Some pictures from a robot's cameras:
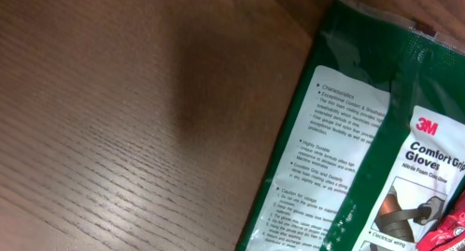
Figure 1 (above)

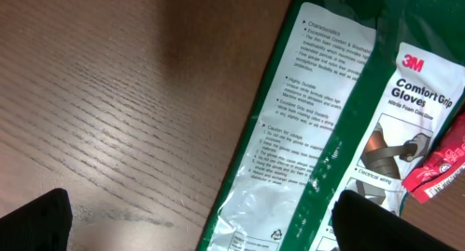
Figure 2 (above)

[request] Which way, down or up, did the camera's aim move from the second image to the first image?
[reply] Up.
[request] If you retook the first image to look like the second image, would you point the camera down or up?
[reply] Down.
